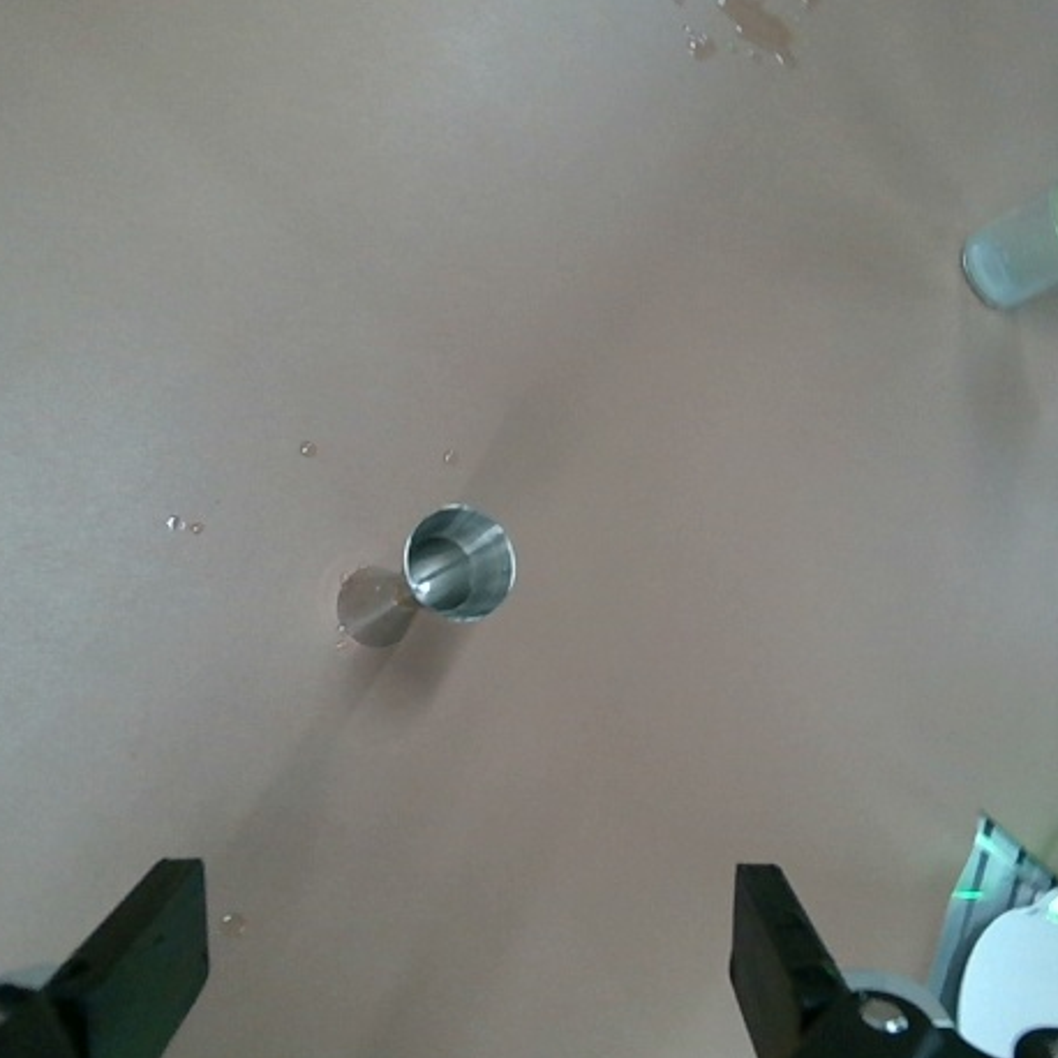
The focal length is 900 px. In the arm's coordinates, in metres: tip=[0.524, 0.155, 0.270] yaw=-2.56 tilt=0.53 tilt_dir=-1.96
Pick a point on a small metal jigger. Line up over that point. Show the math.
Small metal jigger: pixel (375, 606)
Spot straight below the gripper: (245, 790)
Gap right in the image ~ 0.062 m
Gap up in the image ~ 0.090 m
Image right, in the arm's axes = (cos(yaw), sin(yaw)) = (cos(-2.56), sin(-2.56)) = (-0.836, -0.549)
Image up, in the arm's axes = (-sin(yaw), cos(yaw)) = (0.549, -0.836)
Move = gap right * image right + gap up * image up = 0.062 * (-0.836, -0.549) + 0.090 * (0.549, -0.836) = (-0.002, -0.109) m
Goal = tip + move = (0.524, 0.155) + (-0.002, -0.109) = (0.522, 0.046) m
Length of the move = sqrt((-0.002)**2 + (-0.109)**2) = 0.109 m
Lined up before the move (within 0.02 m)? 0.109 >= 0.02, so no
